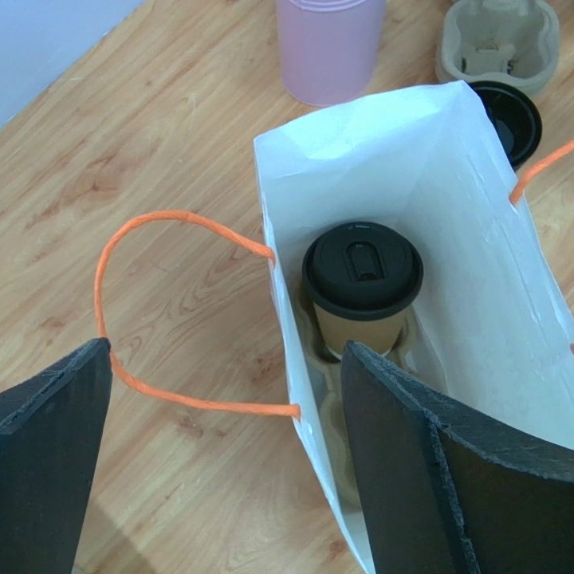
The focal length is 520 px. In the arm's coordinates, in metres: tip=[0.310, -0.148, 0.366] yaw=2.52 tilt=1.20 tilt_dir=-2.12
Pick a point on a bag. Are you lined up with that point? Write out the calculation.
Bag: pixel (391, 160)
Spot straight below the gripper: (290, 430)
Gap right in the picture ≈ 0.077 m
Gap up in the picture ≈ 0.148 m
Picture right, in the arm's axes = (cos(yaw), sin(yaw)) = (cos(2.52), sin(2.52)) = (-0.813, 0.582)
Picture up, in the arm's axes = (-sin(yaw), cos(yaw)) = (-0.582, -0.813)
Move = gap right · picture right + gap up · picture up = 0.077 · (-0.813, 0.582) + 0.148 · (-0.582, -0.813) = (-0.149, -0.076) m
New position = tip + move = (0.310, -0.148) + (-0.149, -0.076) = (0.161, -0.224) m
Length of the move = √((-0.149)² + (-0.076)²) = 0.167 m
Lined up (within 0.02 m)? 0.167 ≥ 0.02, so no
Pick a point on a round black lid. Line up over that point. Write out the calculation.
Round black lid: pixel (363, 261)
Spot straight below the gripper: (290, 430)
Gap right in the picture ≈ 0.065 m
Gap up in the picture ≈ 0.114 m
Picture right, in the arm's axes = (cos(yaw), sin(yaw)) = (cos(2.52), sin(2.52)) = (-0.813, 0.582)
Picture up, in the arm's axes = (-sin(yaw), cos(yaw)) = (-0.582, -0.813)
Move = gap right · picture right + gap up · picture up = 0.065 · (-0.813, 0.582) + 0.114 · (-0.582, -0.813) = (-0.119, -0.055) m
New position = tip + move = (0.310, -0.148) + (-0.119, -0.055) = (0.191, -0.203) m
Length of the move = √((-0.119)² + (-0.055)²) = 0.131 m
Already lined up (within 0.02 m)? 0.131 ≥ 0.02, so no
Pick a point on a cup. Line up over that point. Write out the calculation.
Cup: pixel (328, 29)
Spot straight below the gripper: (290, 430)
Gap right in the picture ≈ 0.049 m
Gap up in the picture ≈ 0.342 m
Picture right, in the arm's axes = (cos(yaw), sin(yaw)) = (cos(2.52), sin(2.52)) = (-0.813, 0.582)
Picture up, in the arm's axes = (-sin(yaw), cos(yaw)) = (-0.582, -0.813)
Move = gap right · picture right + gap up · picture up = 0.049 · (-0.813, 0.582) + 0.342 · (-0.582, -0.813) = (-0.239, -0.250) m
New position = tip + move = (0.310, -0.148) + (-0.239, -0.250) = (0.071, -0.398) m
Length of the move = √((-0.239)² + (-0.250)²) = 0.346 m
Already lined up (within 0.02 m)? 0.346 ≥ 0.02, so no
